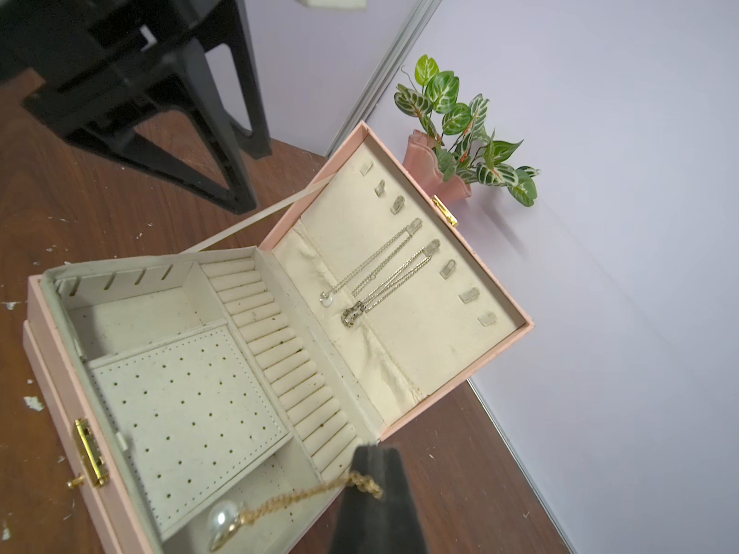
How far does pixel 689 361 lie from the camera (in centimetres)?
42.8

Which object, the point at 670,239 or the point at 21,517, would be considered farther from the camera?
the point at 670,239

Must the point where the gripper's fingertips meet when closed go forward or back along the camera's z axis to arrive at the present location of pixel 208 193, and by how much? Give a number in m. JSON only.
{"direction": "forward", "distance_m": 0.082}

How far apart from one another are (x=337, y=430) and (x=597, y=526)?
479mm

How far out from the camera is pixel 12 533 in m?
0.187

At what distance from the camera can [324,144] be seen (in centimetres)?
85.7

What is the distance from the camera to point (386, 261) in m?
0.330

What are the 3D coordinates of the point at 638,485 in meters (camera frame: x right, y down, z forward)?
(0.388, 0.282, 0.460)

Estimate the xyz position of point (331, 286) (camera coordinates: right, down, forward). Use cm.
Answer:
(-4.4, 1.0, 35.7)

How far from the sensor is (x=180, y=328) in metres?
0.282

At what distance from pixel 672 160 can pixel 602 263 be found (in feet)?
0.502

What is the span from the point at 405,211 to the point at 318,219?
10.7cm

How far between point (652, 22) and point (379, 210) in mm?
508

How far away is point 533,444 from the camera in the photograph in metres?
0.537

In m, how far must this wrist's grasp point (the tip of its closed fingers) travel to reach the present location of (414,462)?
0.393

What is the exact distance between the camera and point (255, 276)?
0.345m

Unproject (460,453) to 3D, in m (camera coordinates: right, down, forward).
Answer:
(0.146, 0.266, 0.507)

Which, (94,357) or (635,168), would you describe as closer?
(94,357)

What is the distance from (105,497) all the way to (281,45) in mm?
699

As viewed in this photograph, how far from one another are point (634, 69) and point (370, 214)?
0.474m

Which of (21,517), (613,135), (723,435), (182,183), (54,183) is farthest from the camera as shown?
(613,135)

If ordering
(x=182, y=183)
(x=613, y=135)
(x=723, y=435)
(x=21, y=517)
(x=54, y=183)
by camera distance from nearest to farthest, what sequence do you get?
(x=182, y=183) → (x=21, y=517) → (x=54, y=183) → (x=723, y=435) → (x=613, y=135)

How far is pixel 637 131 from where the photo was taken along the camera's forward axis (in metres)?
0.468

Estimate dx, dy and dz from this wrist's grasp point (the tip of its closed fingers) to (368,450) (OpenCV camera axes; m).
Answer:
(0.002, -0.005, -0.008)

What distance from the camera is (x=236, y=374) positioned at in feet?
0.839

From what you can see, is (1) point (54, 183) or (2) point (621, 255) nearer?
(1) point (54, 183)

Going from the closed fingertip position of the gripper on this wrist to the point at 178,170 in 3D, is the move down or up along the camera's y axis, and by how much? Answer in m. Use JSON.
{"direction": "up", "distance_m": 0.104}
